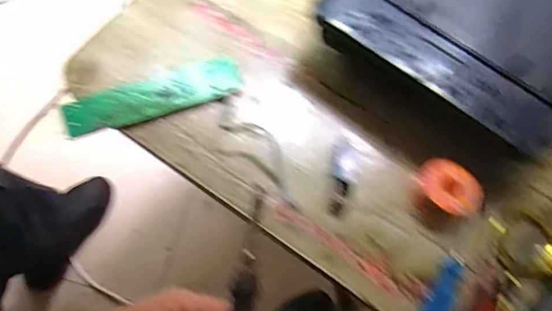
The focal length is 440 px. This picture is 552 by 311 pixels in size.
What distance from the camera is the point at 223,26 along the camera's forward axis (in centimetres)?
56.9

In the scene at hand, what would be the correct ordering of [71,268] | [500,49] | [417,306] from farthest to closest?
[71,268] → [500,49] → [417,306]

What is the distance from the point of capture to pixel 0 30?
1.055 m

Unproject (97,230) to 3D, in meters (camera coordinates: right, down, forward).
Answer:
(-0.389, 0.162, 0.900)

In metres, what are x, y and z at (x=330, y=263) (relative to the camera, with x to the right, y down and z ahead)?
(0.053, 0.113, 0.462)

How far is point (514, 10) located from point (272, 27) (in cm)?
26.9

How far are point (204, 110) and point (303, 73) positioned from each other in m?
0.133

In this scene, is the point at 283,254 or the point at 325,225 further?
the point at 283,254

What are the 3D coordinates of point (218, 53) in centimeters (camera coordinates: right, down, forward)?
(-7.3, -12.0, 54.4)

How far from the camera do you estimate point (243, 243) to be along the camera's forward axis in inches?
36.65

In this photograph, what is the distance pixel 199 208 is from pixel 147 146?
1.540ft

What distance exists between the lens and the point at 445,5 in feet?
1.843

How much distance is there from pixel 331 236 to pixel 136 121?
247mm

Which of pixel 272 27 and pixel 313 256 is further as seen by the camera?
pixel 272 27

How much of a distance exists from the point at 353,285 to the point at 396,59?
9.66 inches

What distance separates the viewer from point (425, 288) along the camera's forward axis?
1.527 feet

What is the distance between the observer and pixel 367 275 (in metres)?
0.463

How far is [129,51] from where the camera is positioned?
1.724 feet

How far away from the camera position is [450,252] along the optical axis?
483mm

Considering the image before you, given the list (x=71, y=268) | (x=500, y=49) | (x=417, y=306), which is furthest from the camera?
(x=71, y=268)

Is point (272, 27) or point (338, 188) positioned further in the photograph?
point (272, 27)

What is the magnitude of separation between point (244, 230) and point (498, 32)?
0.567 meters

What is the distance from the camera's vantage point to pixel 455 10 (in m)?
0.562
